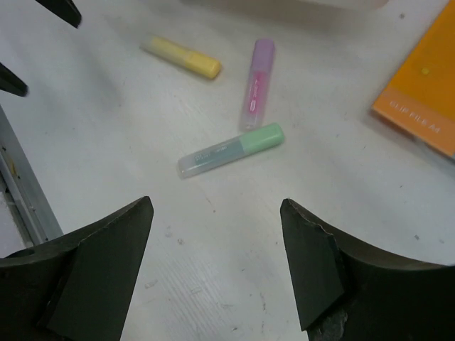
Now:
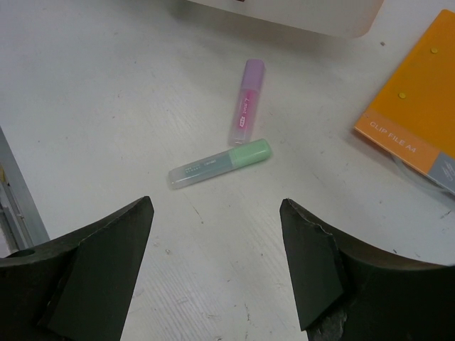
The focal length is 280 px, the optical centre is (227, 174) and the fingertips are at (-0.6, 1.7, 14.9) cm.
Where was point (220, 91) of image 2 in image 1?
[228, 75]
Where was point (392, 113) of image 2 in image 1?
[413, 91]
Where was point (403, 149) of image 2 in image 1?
[426, 129]
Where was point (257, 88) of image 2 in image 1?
[267, 69]
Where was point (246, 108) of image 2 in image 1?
[256, 91]
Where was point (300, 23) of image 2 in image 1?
out of view
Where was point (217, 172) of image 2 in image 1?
[228, 160]
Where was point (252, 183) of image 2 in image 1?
[264, 169]
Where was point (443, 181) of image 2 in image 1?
out of view
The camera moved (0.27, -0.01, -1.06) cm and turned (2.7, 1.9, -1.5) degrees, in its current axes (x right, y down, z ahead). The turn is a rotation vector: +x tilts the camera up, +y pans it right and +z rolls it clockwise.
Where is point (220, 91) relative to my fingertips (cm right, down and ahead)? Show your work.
In image 1: (228, 75)
Lens distortion: small
Corrected for the turn = (228, 75) rotated by (-2.7, -1.9, 1.5) degrees = (221, 90)
Parallax in x = 221 - 220 = 1 px, too small to triangulate
Depth by eye: about 36.1 cm
Right of the camera = (x - centre x) * depth / focal length = (220 - 227) * 36.1 / 280 = -0.9 cm
Down from the camera = (y - centre y) * depth / focal length = (91 - 174) * 36.1 / 280 = -10.7 cm
Offset = (right, down, depth) - fingertips = (-0.9, -10.7, 36.1) - (-0.6, 1.7, 14.9) = (-0.3, -12.4, 21.2) cm
Between the fingers? no
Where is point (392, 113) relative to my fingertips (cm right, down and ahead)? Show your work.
In image 1: (413, 91)
Lens distortion: small
Corrected for the turn = (413, 91) rotated by (-2.7, -1.9, 1.5) degrees = (400, 111)
Parallax in x = 400 - 392 = 8 px, too small to triangulate
Depth by eye: about 30.4 cm
Right of the camera: about 18.1 cm
Down from the camera: about -6.8 cm
Offset = (right, down, depth) - fingertips = (18.1, -6.8, 30.4) - (-0.6, 1.7, 14.9) = (18.7, -8.5, 15.5) cm
Between the fingers? no
